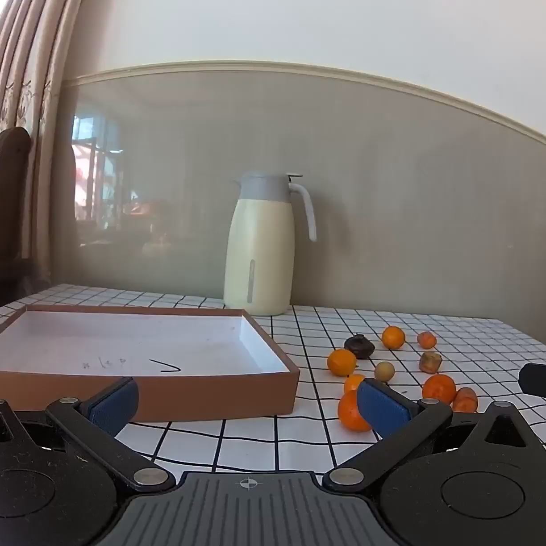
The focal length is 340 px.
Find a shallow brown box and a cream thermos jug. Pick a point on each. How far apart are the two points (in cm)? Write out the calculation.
Shallow brown box: at (198, 365), depth ≈ 40.1 cm
Cream thermos jug: at (260, 248), depth ≈ 60.4 cm
Gap in the image plane ≈ 19.3 cm
Depth gap = 60.4 − 40.1 = 20.3 cm
Total distance = √(gap in the image plane² + depth gap²) = √(19.3² + 20.3²) = 28.0 cm
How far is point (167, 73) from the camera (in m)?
0.667
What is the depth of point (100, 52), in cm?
66.7
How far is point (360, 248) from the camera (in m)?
0.735
